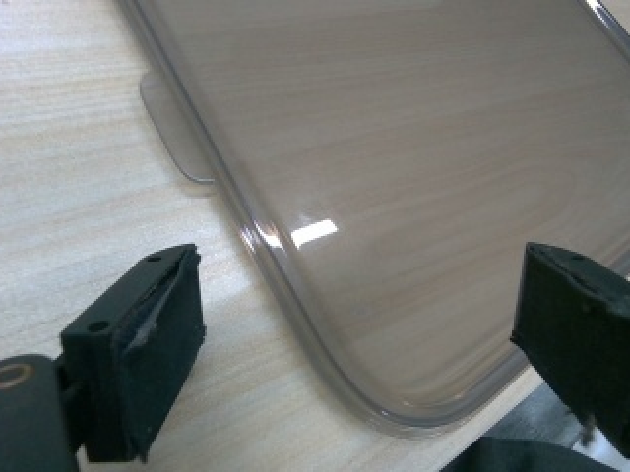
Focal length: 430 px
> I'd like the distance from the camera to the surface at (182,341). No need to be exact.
around 8 cm
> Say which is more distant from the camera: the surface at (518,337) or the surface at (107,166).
the surface at (107,166)
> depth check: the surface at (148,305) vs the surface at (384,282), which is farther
the surface at (384,282)
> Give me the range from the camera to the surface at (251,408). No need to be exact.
around 11 cm
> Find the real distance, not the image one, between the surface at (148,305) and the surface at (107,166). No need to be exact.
around 7 cm
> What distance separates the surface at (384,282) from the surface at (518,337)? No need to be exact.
around 5 cm
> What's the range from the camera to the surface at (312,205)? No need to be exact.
around 15 cm
